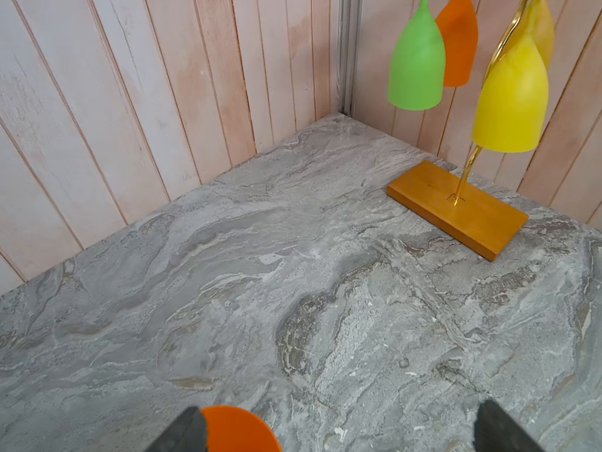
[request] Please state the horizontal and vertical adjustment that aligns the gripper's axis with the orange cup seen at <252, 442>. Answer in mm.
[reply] 52 millimeters to the left, then 121 millimeters down
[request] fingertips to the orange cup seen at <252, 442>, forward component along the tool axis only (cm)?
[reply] Approximately 7.4 centimeters
